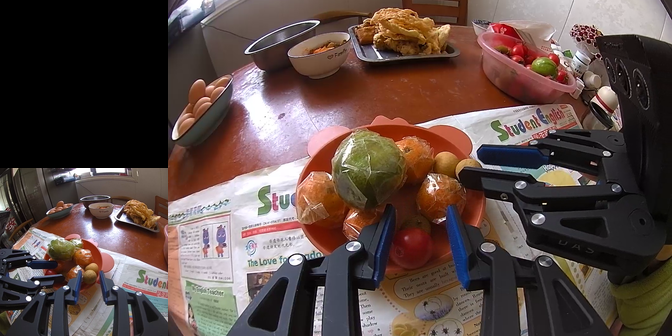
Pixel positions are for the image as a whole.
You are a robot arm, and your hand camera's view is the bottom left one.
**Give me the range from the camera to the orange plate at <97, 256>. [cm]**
It's about 17.0 cm away.

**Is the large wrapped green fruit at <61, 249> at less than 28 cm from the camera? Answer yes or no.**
Yes

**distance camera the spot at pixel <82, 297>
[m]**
Around 0.136 m.

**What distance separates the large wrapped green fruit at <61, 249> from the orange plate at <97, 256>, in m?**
Just about 0.078 m.

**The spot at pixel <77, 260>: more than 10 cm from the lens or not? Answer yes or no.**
Yes

